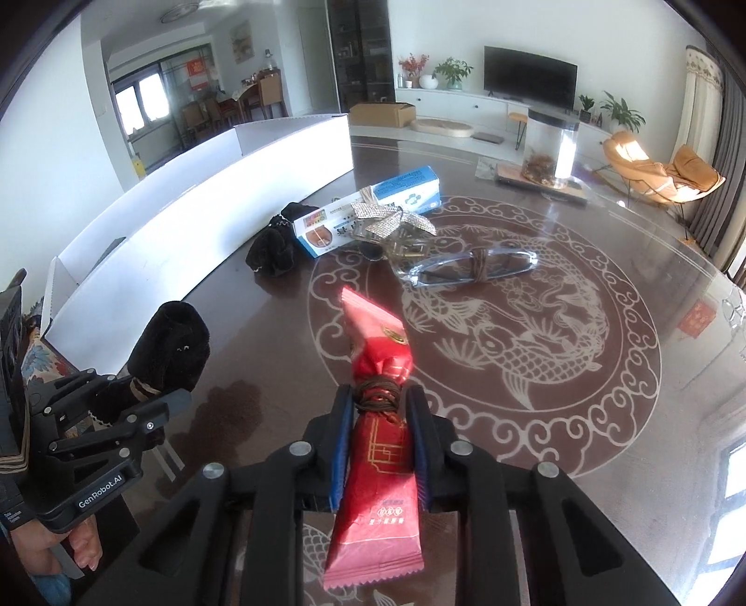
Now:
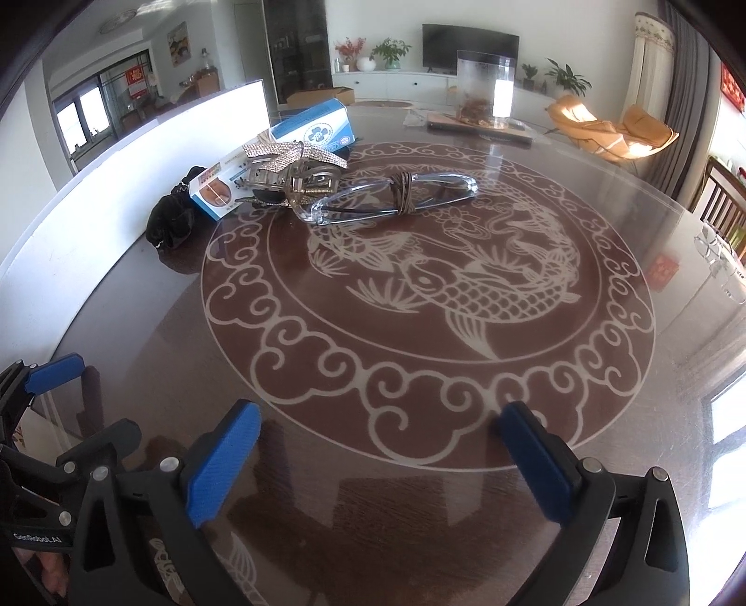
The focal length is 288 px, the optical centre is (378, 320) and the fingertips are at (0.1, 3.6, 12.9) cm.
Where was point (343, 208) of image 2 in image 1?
[432, 272]
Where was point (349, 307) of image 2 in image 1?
[435, 360]
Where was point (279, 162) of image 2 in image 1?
[382, 226]
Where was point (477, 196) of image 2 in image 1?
[535, 268]
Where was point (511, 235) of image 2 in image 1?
[558, 308]
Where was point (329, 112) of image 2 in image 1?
[424, 181]
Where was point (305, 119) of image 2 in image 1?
[403, 185]
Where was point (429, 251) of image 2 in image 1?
[495, 319]
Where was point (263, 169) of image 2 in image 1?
[370, 231]
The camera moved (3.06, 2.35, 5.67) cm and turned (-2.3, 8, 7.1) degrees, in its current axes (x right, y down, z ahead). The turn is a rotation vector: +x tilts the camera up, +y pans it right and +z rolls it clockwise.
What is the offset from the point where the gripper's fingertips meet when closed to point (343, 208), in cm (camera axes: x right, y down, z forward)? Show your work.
In image 1: (432, 272)
Lens distortion: too large to triangulate
Estimated depth ≈ 19.2 cm
Right of the camera ≈ -2.4 cm
Down from the camera ≈ -7.9 cm
From the fingertips = (right, down, depth) - fingertips = (-2.4, -7.9, 19.2) - (0.1, 3.6, 12.9) = (-2.5, -11.5, 6.3) cm
Between the fingers? no
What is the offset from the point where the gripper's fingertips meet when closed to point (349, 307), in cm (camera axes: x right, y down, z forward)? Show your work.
In image 1: (435, 360)
Lens distortion: small
Corrected for the turn = (435, 360) rotated by (2.3, -8, -7.1) degrees = (398, 343)
Parallax in x = 398 - 349 = 49 px
Pixels from centre = 398 - 378 = 20 px
Depth = (focal length * move right - pixels from centre * move ahead) / parallax = (288 * 3.06 - 20 * 5.67) / 49 = (881.28 - 113.4) / 49 = 767.88 / 49 = 15.7 cm
Right of the camera = (x - centre x) * depth / focal length = (349 - 378) * 15.7 / 288 = -1.6 cm
Down from the camera = (y - centre y) * depth / focal length = (307 - 320) * 15.7 / 288 = -0.7 cm
From the fingertips = (right, down, depth) - fingertips = (-1.6, -0.7, 15.7) - (0.1, 3.6, 12.9) = (-1.7, -4.3, 2.8) cm
Between the fingers? no
